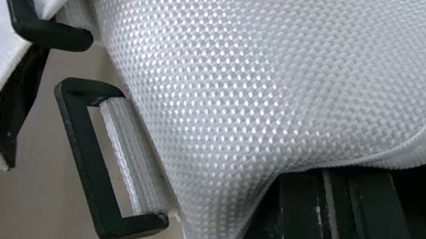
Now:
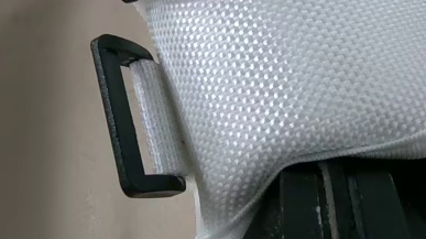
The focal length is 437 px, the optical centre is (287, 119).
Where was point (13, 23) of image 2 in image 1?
hidden
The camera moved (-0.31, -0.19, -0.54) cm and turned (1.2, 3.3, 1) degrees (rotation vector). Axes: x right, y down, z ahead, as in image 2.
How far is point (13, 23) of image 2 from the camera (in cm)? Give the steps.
In image 1: hidden, so can't triangulate
Depth by eye ≈ 19.1 cm
